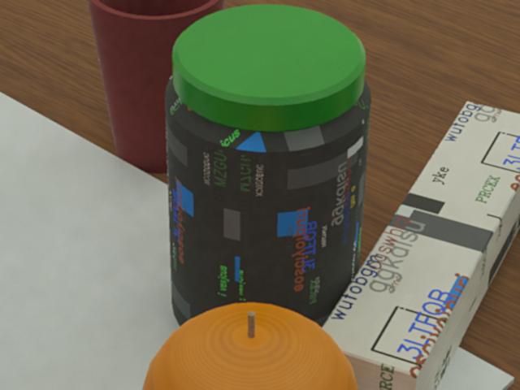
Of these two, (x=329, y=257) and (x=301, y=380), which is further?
(x=329, y=257)

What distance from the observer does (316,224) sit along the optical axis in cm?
53.5

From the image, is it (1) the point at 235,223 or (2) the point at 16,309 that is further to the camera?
(2) the point at 16,309

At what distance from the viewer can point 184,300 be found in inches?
22.58

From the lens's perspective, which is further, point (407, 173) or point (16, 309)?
point (407, 173)

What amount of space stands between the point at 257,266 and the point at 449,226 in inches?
3.94

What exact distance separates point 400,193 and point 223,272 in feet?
0.522

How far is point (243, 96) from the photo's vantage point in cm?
50.2

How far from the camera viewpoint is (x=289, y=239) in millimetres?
534

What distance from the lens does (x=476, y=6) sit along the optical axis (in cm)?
83.1

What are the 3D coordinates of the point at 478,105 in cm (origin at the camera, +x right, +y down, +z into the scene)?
(10.4, -4.3, 67.4)

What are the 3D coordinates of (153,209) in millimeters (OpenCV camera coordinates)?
(-50, 7, 663)

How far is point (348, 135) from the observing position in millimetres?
521

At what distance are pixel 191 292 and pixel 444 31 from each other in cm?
30.6

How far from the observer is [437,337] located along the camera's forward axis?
0.542m

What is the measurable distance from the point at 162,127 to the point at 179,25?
0.059 m

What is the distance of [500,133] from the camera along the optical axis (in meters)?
0.654

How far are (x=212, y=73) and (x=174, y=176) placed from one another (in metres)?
0.050

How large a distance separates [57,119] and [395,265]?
23.1 centimetres

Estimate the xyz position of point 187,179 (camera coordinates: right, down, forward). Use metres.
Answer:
(-0.028, -0.006, 0.534)

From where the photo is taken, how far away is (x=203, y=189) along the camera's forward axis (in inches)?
20.84

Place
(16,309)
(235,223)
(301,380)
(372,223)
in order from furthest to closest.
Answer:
(372,223)
(16,309)
(235,223)
(301,380)

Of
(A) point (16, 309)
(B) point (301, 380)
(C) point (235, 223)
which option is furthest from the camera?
(A) point (16, 309)
